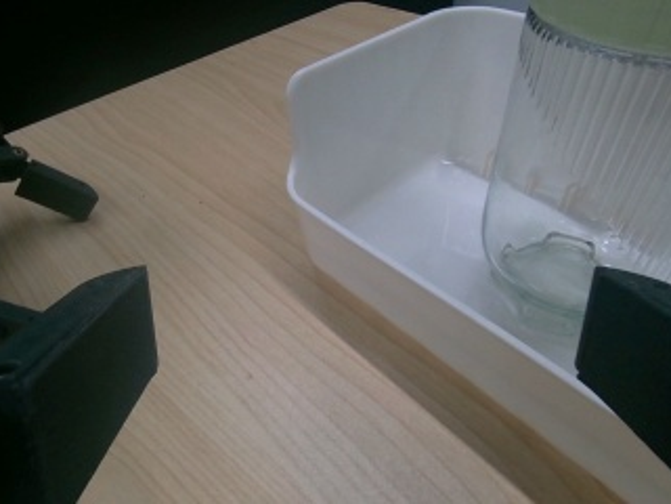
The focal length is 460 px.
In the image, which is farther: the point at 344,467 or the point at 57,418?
the point at 344,467

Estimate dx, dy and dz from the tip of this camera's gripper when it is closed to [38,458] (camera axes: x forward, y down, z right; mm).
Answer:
(-55, 20, -44)

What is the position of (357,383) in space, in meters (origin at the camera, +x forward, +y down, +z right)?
(0.190, 0.055, 0.009)

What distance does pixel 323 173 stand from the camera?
22.6 centimetres

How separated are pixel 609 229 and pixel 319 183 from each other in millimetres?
128

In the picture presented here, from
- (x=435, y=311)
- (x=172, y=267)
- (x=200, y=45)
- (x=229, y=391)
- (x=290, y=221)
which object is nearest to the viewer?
(x=435, y=311)

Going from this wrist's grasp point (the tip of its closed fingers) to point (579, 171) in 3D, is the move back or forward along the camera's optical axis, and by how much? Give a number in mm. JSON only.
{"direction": "forward", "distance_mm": 26}

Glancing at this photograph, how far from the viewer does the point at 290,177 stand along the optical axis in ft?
0.680

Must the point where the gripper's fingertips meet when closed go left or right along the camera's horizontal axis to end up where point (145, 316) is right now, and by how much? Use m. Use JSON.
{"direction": "left", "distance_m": 0.043}

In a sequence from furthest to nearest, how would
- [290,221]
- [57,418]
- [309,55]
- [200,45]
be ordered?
[200,45] → [309,55] → [290,221] → [57,418]

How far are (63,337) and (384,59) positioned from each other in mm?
201

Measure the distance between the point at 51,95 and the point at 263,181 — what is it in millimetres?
291

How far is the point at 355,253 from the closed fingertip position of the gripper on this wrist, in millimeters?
70

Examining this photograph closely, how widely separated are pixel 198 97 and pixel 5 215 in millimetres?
178

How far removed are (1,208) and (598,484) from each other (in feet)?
1.171

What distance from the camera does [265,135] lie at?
338 mm

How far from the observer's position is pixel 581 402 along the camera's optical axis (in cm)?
13.1

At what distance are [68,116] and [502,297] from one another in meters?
0.376

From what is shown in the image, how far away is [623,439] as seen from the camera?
123 mm

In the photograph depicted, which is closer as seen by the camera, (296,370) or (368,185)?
(296,370)

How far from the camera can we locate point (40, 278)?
0.246 metres

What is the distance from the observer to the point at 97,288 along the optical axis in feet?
0.262

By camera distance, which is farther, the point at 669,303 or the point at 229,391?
the point at 229,391

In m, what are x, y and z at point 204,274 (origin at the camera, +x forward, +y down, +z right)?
(0.240, 0.012, -0.070)

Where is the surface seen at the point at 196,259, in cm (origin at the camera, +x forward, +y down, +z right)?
(24.9, 0.4, -7.7)

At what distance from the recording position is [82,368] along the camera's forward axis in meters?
0.067

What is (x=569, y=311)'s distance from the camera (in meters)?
0.176
